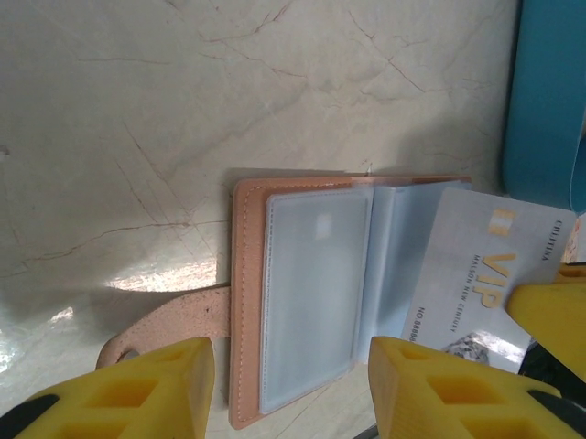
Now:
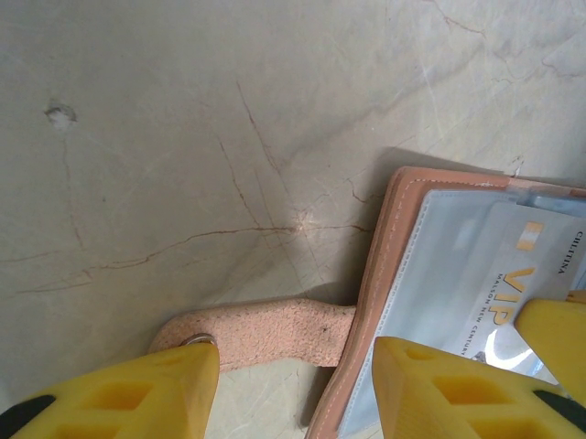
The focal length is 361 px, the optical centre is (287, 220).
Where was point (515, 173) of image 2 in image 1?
[368, 172]
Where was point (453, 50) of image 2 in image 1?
[285, 89]
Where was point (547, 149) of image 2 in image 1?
[389, 153]
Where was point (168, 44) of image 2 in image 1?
[70, 101]
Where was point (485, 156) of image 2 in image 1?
[336, 161]
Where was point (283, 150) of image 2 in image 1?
[166, 166]
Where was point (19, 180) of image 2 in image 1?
out of view
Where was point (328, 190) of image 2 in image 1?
[208, 193]
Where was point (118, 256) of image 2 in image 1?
[48, 250]
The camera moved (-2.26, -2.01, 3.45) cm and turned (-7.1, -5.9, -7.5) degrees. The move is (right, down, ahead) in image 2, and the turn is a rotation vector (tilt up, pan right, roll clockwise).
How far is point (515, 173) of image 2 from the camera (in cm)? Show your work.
Same point in image 1: (368, 172)
Lens distortion: small
Corrected for the turn = (368, 172) rotated by (7.1, 5.9, 7.5) degrees = (419, 138)
Disparity in x = 419 - 515 = -96 px
Pixels from centre = 419 - 287 = 132 px
Depth = (focal length * move right - pixels from centre * move ahead) / disparity = (361 * (-2.26) - 132 * 3.45) / (-96) = (-815.86 - 455.4) / (-96) = -1271.26 / (-96) = 13.2 cm
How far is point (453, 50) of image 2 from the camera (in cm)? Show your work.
Same point in image 1: (285, 89)
Lens distortion: small
Corrected for the turn = (285, 89) rotated by (7.1, 5.9, 7.5) degrees = (344, 38)
Disparity in x = 344 - 453 = -109 px
Pixels from centre = 344 - 287 = 57 px
Depth = (focal length * move right - pixels from centre * move ahead) / disparity = (361 * (-2.26) - 57 * 3.45) / (-109) = (-815.86 - 196.65) / (-109) = -1012.51 / (-109) = 9.3 cm
